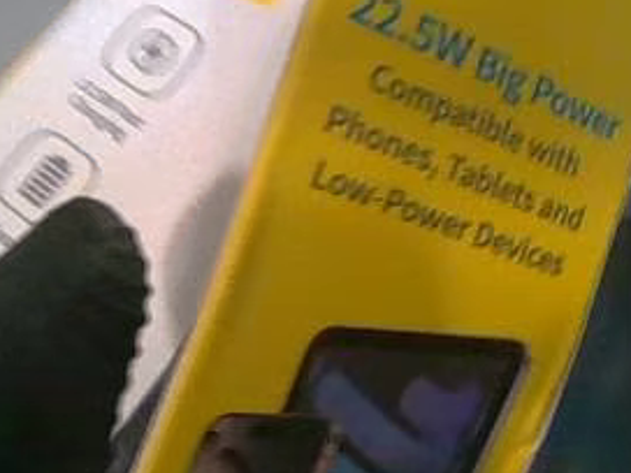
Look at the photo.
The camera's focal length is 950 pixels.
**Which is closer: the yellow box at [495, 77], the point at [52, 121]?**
The yellow box at [495, 77]

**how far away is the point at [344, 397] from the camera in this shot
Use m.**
0.081 m

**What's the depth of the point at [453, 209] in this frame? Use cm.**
8.3 cm

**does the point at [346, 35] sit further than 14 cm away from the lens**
No

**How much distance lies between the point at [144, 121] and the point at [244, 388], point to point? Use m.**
0.062 m

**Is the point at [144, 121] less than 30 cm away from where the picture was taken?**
Yes

